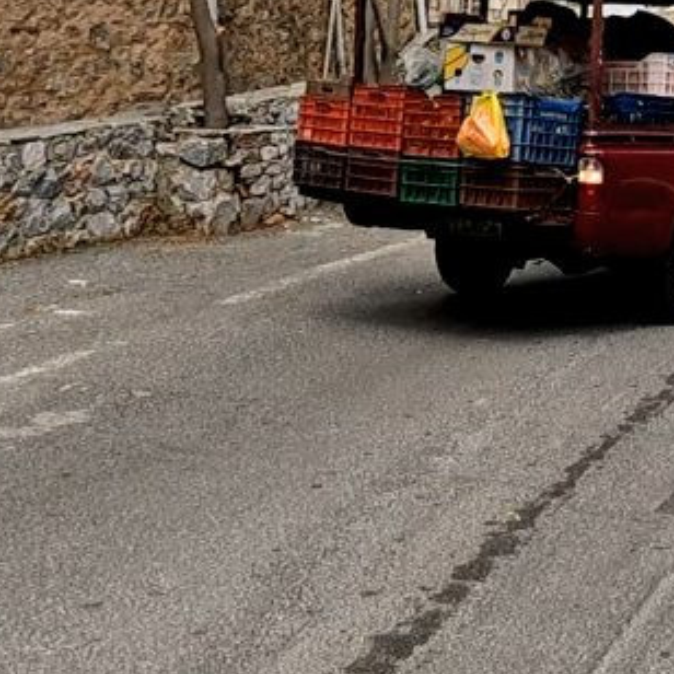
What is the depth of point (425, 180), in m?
8.391
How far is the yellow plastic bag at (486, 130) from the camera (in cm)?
825.8
